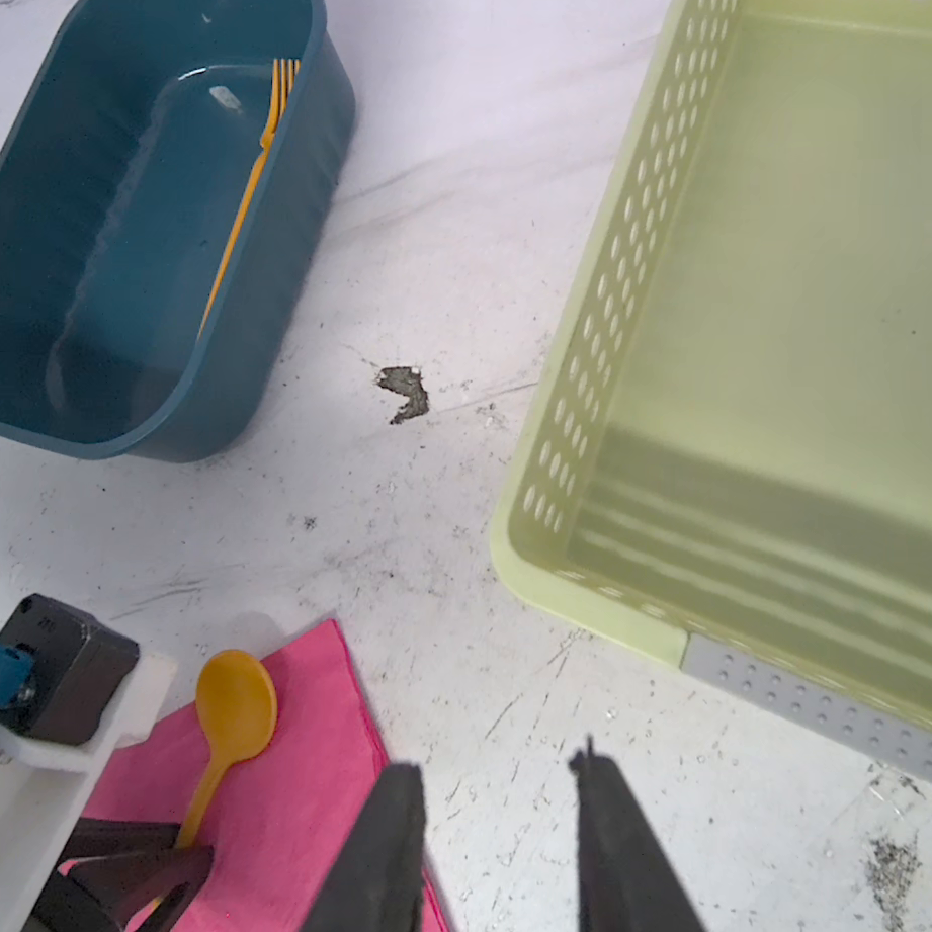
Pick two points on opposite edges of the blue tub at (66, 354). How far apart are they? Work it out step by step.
Actual span ≈ 16.8 cm
Edges: (4, 147), (310, 258)
Apparent span = √((310 - 4)² + (258 - 147)²) = 326 px
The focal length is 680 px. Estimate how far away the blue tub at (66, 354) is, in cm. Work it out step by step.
Depth = focal length · actual span / apparent span = 680 · 16.8 / 326 = 35.0 cm
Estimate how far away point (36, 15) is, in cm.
48.4
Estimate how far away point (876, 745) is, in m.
0.17
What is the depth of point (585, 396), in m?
0.26
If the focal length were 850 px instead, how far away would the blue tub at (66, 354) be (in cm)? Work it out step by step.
Depth = focal length · actual span / apparent span = 850 · 16.8 / 326 = 43.8 cm
